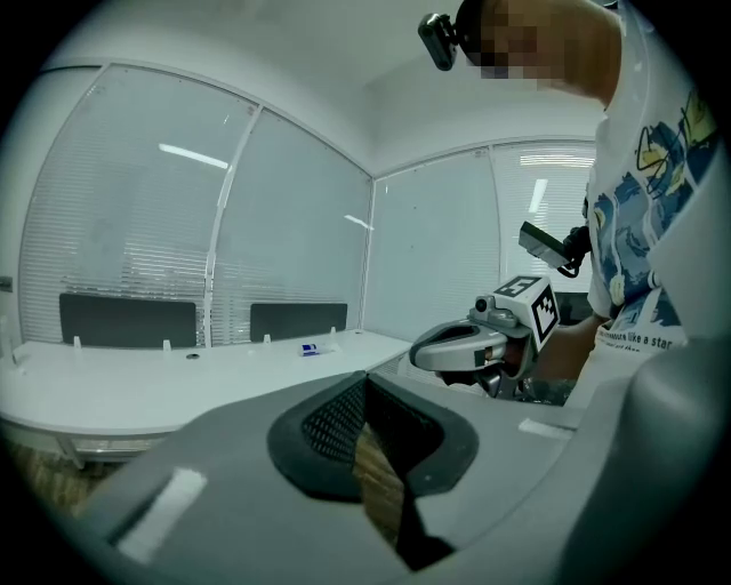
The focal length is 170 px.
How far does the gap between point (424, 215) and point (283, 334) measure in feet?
4.674

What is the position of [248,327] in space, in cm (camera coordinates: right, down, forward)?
(-72.2, 23.1, 93.5)

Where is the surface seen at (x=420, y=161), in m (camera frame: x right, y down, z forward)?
(0.515, -1.200, 1.355)

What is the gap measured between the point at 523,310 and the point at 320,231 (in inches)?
53.28

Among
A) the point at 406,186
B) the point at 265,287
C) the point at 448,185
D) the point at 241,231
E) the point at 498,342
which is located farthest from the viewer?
the point at 406,186

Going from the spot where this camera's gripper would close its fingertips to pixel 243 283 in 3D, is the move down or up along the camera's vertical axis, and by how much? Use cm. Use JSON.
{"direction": "up", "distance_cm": 9.0}

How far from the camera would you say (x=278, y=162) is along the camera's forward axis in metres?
0.974

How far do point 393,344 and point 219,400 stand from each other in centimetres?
110.1

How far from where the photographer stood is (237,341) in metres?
0.881

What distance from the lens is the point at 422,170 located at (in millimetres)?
1370

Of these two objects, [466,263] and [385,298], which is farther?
[385,298]

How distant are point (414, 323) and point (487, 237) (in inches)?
33.79

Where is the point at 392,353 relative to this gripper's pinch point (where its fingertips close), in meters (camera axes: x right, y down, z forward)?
(0.164, 0.357, 0.956)

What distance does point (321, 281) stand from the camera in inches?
52.77

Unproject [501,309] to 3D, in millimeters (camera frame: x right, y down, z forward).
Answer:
(179, 25, 192)

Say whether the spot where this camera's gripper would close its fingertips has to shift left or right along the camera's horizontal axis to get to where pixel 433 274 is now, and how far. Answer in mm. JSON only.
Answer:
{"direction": "right", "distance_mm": 518}

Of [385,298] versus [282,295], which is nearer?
[282,295]

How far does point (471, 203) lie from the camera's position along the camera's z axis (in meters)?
1.110

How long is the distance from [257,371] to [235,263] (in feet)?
2.073

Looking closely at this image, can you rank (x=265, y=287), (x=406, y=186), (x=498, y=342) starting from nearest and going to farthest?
(x=498, y=342)
(x=265, y=287)
(x=406, y=186)

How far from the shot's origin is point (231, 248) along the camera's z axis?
0.840m

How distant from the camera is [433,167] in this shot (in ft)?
4.267

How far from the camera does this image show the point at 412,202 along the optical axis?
1425mm

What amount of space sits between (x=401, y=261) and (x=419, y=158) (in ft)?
3.290

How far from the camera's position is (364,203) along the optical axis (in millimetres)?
1658

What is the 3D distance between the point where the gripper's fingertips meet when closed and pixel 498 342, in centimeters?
14.1
